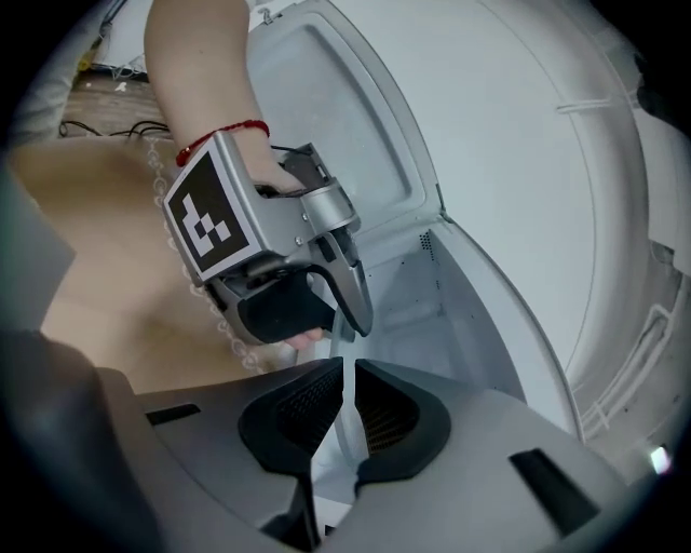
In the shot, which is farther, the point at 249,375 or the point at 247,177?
the point at 249,375

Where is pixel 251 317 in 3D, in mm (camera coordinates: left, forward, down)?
(72, 112, 30)

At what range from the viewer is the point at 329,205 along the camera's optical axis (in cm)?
11.2

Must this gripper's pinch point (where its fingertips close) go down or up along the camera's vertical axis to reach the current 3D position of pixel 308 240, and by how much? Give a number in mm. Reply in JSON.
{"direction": "up", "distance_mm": 78}

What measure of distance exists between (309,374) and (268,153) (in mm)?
148

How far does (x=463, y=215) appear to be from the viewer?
0.530 metres

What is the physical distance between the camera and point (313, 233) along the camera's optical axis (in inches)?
4.42

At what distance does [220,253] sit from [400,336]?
413 mm

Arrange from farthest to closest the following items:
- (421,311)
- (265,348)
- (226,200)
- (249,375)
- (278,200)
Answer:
(421,311)
(265,348)
(249,375)
(278,200)
(226,200)

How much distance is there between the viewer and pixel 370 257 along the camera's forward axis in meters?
0.251

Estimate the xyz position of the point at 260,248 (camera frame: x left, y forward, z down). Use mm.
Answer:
(44, 78, -15)

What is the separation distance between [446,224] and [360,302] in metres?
0.163

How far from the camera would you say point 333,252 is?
134 mm

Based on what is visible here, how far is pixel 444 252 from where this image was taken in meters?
0.181

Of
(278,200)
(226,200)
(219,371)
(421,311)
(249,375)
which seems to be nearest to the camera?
(226,200)

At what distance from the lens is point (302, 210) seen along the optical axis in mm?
109

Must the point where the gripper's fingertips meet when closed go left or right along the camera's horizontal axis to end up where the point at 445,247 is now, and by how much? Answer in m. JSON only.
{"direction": "right", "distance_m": 0.124}

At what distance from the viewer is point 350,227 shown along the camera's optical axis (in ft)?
0.483

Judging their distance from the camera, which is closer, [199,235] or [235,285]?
[199,235]

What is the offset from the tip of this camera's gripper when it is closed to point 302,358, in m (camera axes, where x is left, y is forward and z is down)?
(0.043, 0.069, 0.040)

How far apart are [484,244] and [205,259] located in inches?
32.67

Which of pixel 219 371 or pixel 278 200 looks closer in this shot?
pixel 278 200

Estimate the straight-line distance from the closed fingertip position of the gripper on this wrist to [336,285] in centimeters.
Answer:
5.7

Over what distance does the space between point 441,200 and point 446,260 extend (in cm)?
8.2

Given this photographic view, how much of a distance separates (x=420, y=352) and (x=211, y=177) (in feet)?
1.428

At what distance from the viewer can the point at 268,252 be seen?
0.268ft

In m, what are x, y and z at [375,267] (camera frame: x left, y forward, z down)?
(-0.052, 0.289, -0.018)
